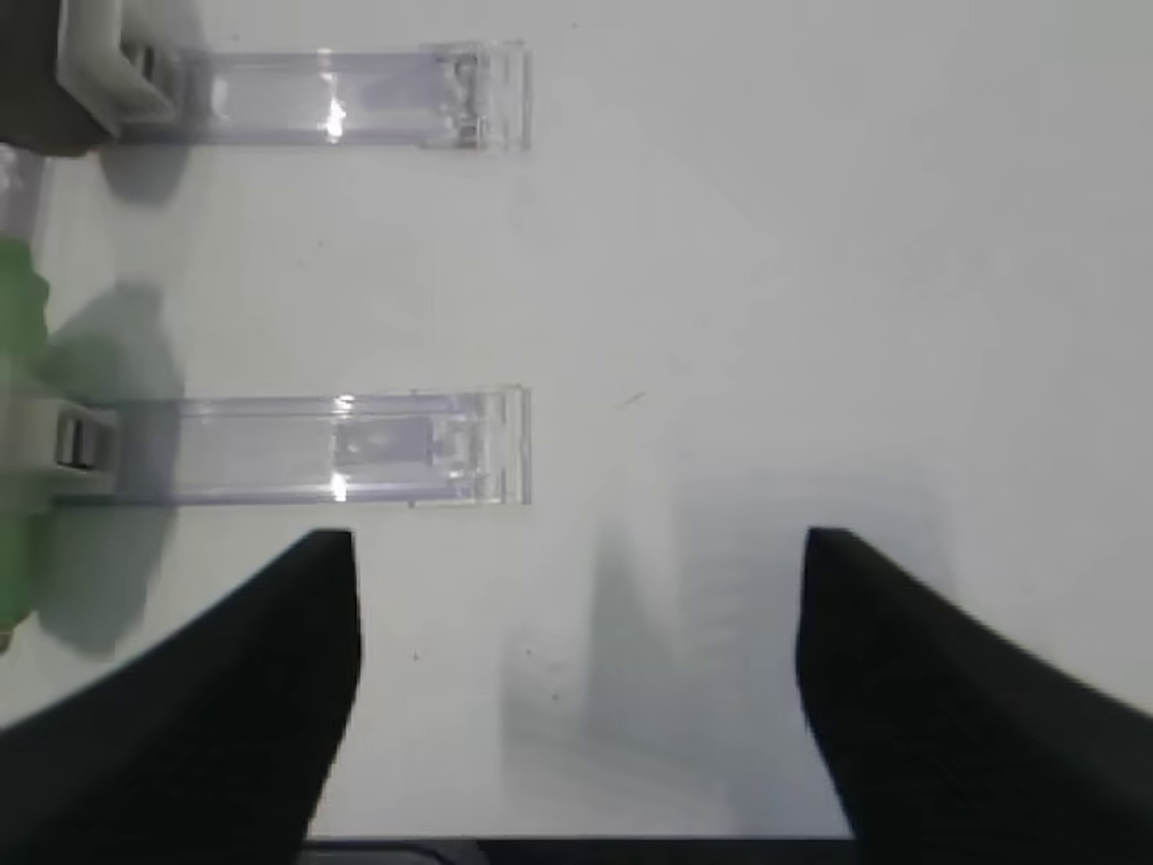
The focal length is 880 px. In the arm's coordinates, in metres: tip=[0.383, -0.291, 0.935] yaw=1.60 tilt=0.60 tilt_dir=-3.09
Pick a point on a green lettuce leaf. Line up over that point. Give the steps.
Green lettuce leaf: at (17, 555)
Going straight down, the gripper lands at: (583, 596)
Gap right in the image ~ -0.162 m
Gap up in the image ~ 0.012 m
Image right, in the arm's axes = (cos(yaw), sin(yaw)) = (cos(1.60), sin(1.60)) = (-0.029, 1.000)
Image up, in the arm's axes = (-sin(yaw), cos(yaw)) = (-1.000, -0.029)
Move = gap right * image right + gap up * image up = -0.162 * (-0.029, 1.000) + 0.012 * (-1.000, -0.029) = (-0.007, -0.162) m
New position = tip + move = (0.383, -0.291) + (-0.007, -0.162) = (0.376, -0.453) m
Distance to move = sqrt((-0.007)**2 + (-0.162)**2) = 0.162 m
Lined up to begin with (within 0.02 m)? 0.162 >= 0.02, so no
